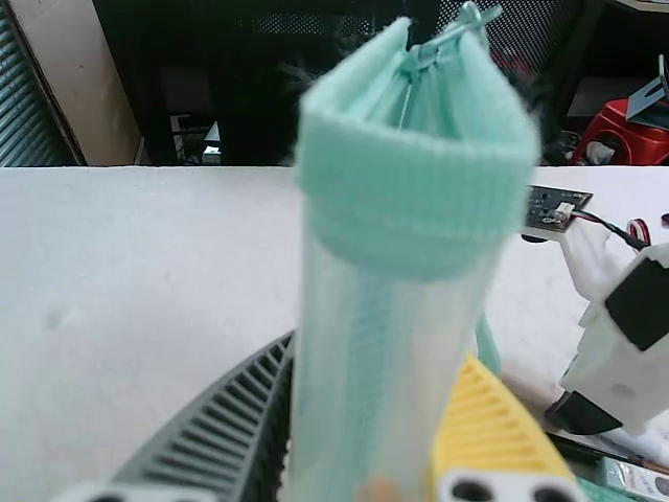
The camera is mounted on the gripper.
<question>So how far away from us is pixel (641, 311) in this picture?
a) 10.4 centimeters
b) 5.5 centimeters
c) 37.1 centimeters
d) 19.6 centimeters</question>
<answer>d)</answer>
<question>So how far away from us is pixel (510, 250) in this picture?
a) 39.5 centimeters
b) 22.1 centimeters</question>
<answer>a)</answer>
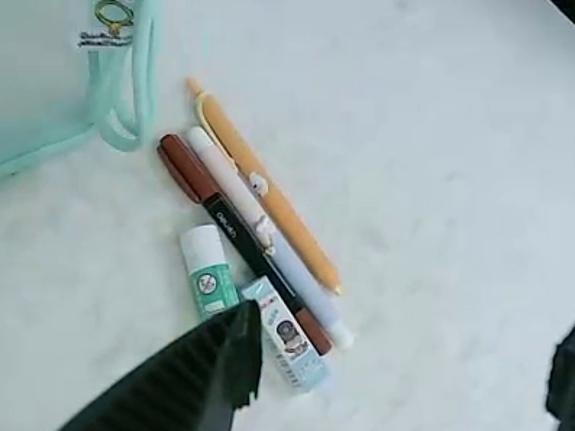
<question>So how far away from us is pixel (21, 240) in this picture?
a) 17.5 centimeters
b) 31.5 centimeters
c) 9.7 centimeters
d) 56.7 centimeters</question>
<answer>b)</answer>
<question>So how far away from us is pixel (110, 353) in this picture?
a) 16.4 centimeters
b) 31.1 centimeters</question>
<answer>b)</answer>
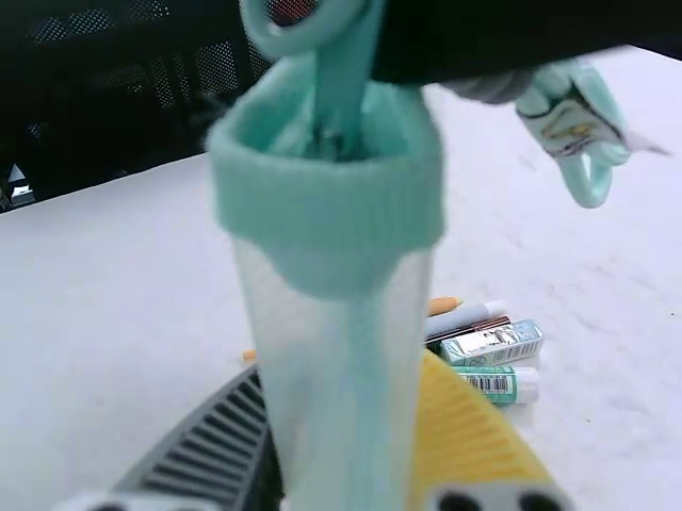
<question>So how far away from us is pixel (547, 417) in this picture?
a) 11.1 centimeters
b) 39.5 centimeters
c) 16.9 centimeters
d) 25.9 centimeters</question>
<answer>d)</answer>
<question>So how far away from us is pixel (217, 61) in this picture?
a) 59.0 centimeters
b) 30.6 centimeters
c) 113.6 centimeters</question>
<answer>a)</answer>
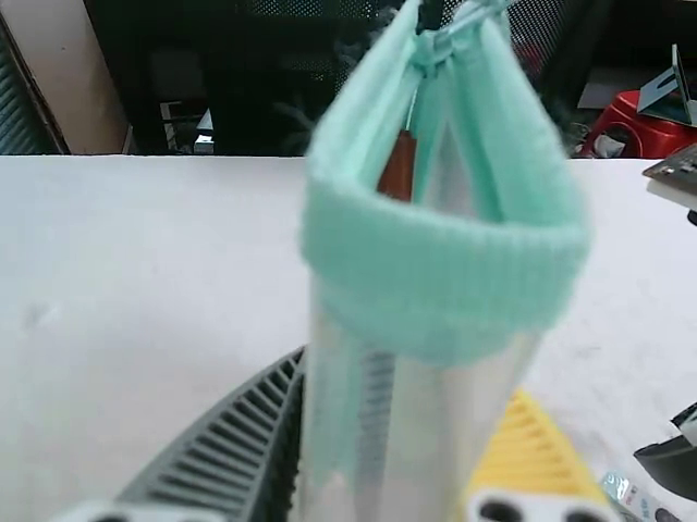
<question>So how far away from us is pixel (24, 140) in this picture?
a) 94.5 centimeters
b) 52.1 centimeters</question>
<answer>a)</answer>
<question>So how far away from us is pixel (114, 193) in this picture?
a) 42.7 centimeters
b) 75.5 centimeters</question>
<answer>a)</answer>
